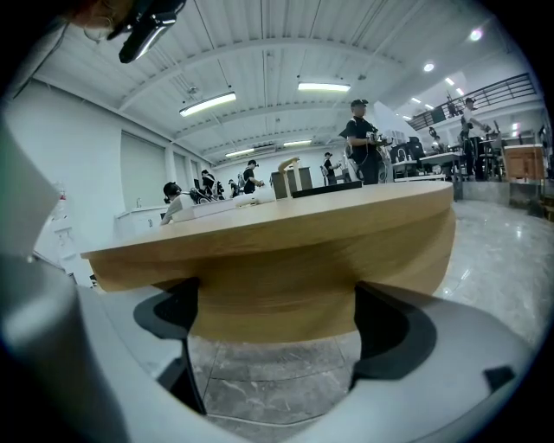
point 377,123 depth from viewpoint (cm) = 253
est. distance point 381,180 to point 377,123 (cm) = 190
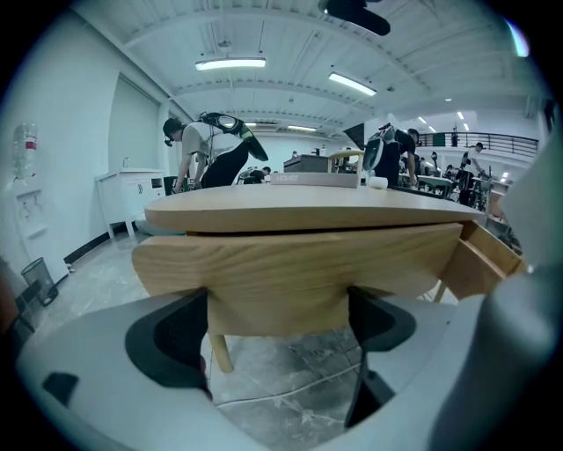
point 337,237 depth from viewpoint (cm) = 7
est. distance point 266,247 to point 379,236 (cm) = 7
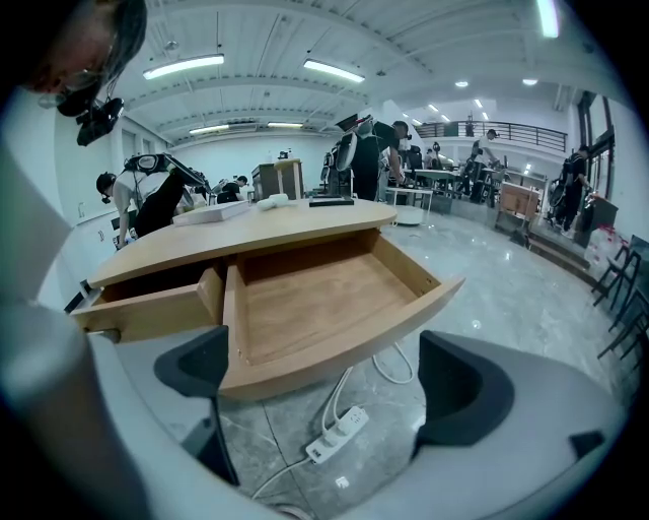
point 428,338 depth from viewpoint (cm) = 6
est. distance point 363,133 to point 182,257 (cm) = 190
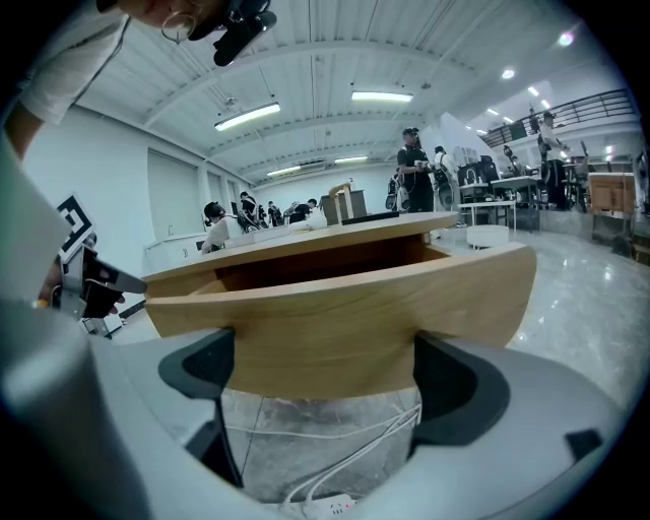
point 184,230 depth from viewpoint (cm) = 251
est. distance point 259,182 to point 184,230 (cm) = 351
